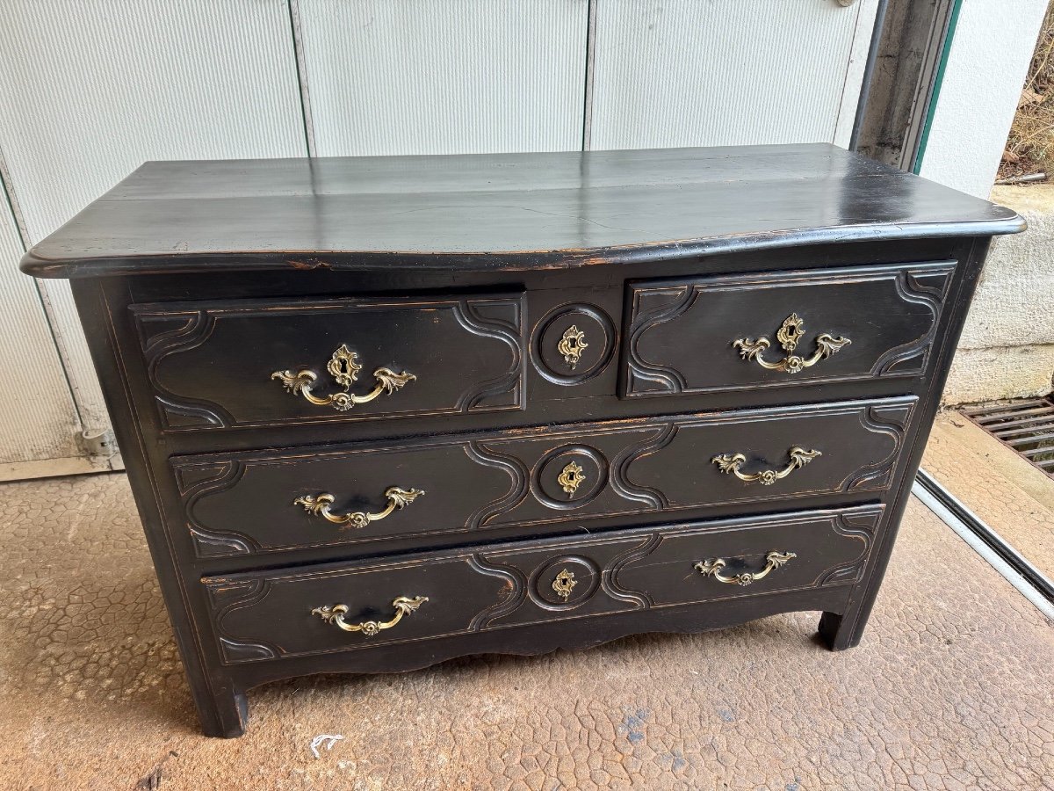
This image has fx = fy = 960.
(1) From where this photo was taken, how far away is the circular escutcheon plate located at 573,344 (meters)? No need to be exact. Number only.
Solution: 1.3
(2) Camera-to-black chest of drawers located at 516,396 range (meters)? No need to be exact. Number only.
Solution: 1.3
(3) Which is at less depth: the brass hardware located at 343,379 or the spot at pixel 54,668?
Solution: brass hardware located at 343,379
(4) Let me know the depth of the bottom drawer located at 534,584. Answer in meters. No need to be exact. Number only.
Solution: 1.5
(5) the depth at the spot at pixel 554,617 (meters)? No need to be exact. Number only.
Solution: 1.5
(6) Could you estimate how far the spot at pixel 813,518 is from the camera (meters)? No need to be exact. Number only.
Solution: 1.5
